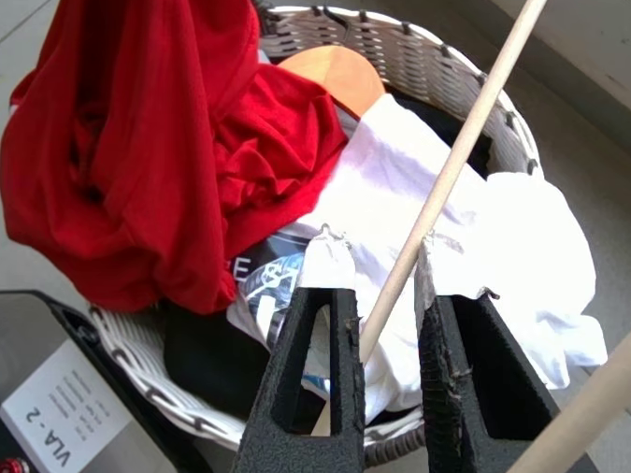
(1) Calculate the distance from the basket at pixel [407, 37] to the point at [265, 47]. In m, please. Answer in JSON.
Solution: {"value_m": 0.128}
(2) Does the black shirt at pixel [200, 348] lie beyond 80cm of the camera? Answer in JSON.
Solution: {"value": false}
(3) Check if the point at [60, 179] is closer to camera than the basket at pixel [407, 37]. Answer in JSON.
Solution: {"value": true}
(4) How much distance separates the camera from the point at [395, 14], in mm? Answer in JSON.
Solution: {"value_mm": 867}
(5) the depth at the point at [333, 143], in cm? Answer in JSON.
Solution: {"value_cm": 46.1}
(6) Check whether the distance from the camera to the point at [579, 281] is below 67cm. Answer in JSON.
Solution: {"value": true}
